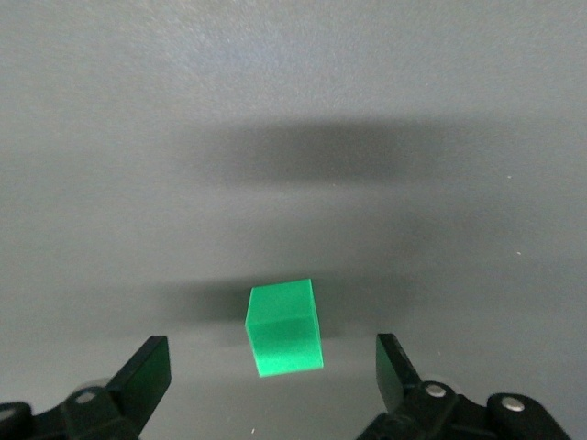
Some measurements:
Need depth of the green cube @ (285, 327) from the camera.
18 centimeters

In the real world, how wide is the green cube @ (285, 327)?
4 centimeters

